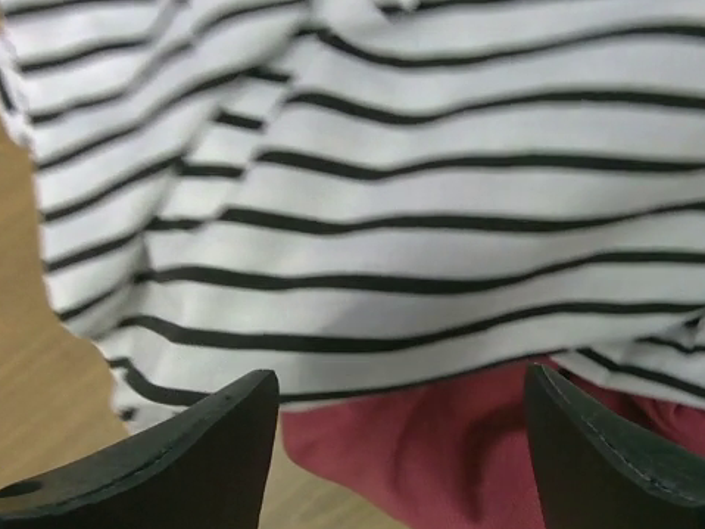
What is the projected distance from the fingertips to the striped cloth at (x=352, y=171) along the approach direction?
2.6 in
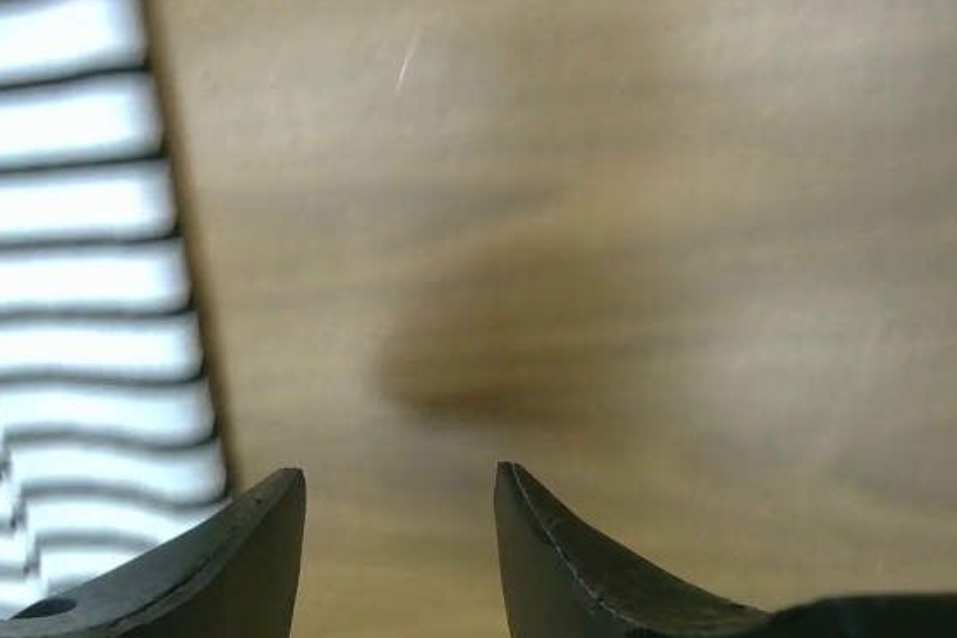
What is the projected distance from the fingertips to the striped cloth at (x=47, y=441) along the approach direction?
1.4 in
